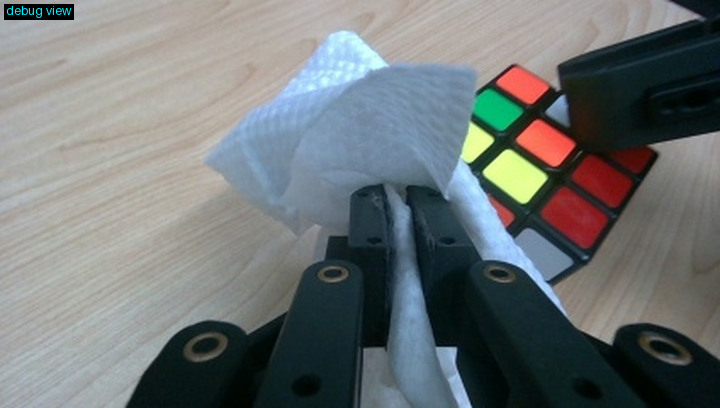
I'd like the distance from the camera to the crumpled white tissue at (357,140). about 85 mm
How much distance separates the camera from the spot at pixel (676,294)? about 152 mm
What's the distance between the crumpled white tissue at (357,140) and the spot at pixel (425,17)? about 198 mm
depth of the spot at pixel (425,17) about 244 mm
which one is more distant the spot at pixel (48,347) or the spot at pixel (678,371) the spot at pixel (48,347)
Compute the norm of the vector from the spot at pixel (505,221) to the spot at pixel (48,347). about 146 mm
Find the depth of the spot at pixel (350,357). about 48 mm
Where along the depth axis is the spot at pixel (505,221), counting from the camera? about 97 mm
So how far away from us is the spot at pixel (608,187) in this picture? about 102 mm
